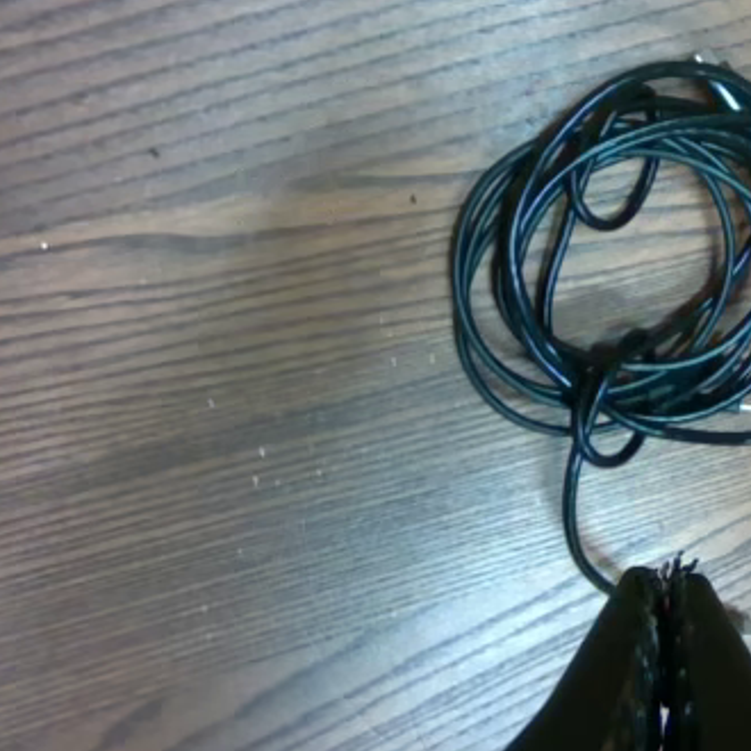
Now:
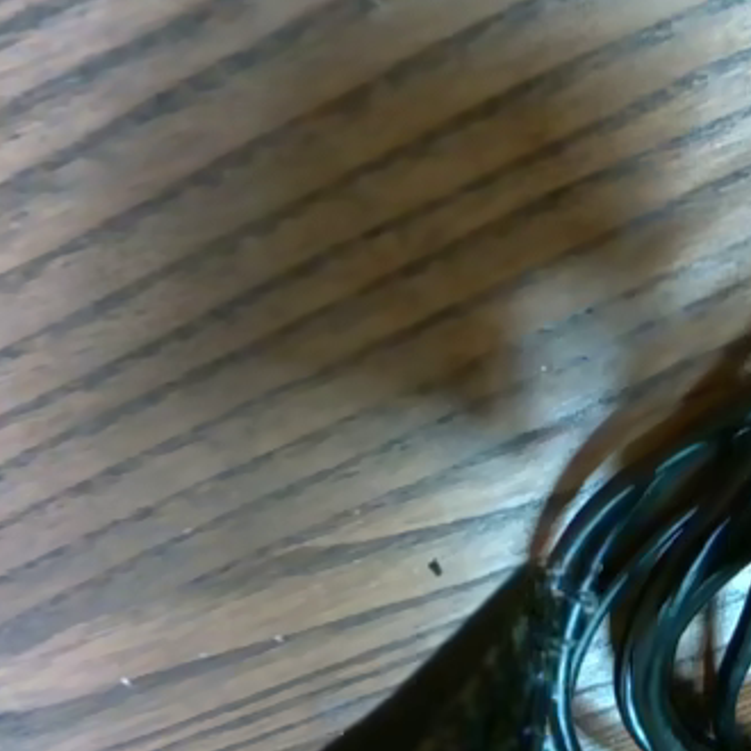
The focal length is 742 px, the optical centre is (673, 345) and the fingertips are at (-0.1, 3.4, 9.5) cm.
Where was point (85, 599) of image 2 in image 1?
[244, 179]
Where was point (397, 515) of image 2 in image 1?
[400, 165]
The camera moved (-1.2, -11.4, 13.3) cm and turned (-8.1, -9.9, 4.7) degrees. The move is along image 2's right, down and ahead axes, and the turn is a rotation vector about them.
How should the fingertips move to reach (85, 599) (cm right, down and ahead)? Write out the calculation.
Same point in image 1: (244, 179)
Lens distortion: small
Without the rotation = (244, 179) rotated by (8.1, 9.9, -4.7) degrees = (373, 113)
Parallax in y = 113 − 599 = -486 px
Pixels from centre = 113 − 345 = -232 px
Depth = (focal length × move down − pixels from centre × move ahead) ÷ parallax = (742 × (-11.4) − (-232) × 13.3) ÷ (-486) = (-8458.8 − (-3085.6)) ÷ (-486) = -5373.2 ÷ (-486) = 11.1 cm
Right of the camera = (x − centre x) × depth ÷ focal length = (85 − 673) × 11.1 ÷ 742 = -8.8 cm
Down from the camera = (y − centre y) × depth ÷ focal length = (599 − 345) × 11.1 ÷ 742 = 3.8 cm
Offset = (right, down, depth) − fingertips = (-8.8, 3.8, 11.1) − (-0.1, 3.4, 9.5) = (-8.7, 0.4, 1.6) cm
Would the fingertips close on that exact spot? no
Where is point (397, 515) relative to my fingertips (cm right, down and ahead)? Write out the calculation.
Same point in image 1: (400, 165)
Lens distortion: small
Without the rotation = (400, 165) rotated by (8.1, 9.9, -4.7) degrees = (512, 79)
Parallax in y = 79 − 515 = -436 px
Pixels from centre = 79 − 345 = -266 px
Depth = (focal length × move down − pixels from centre × move ahead) ÷ parallax = (742 × (-11.4) − (-266) × 13.3) ÷ (-436) = (-8458.8 − (-3537.8)) ÷ (-436) = -4921 ÷ (-436) = 11.3 cm
Right of the camera = (x − centre x) × depth ÷ focal length = (397 − 673) × 11.3 ÷ 742 = -4.2 cm
Down from the camera = (y − centre y) × depth ÷ focal length = (515 − 345) × 11.3 ÷ 742 = 2.6 cm
Offset = (right, down, depth) − fingertips = (-4.2, 2.6, 11.3) − (-0.1, 3.4, 9.5) = (-4.1, -0.8, 1.8) cm
Would the fingertips close on that exact spot? no
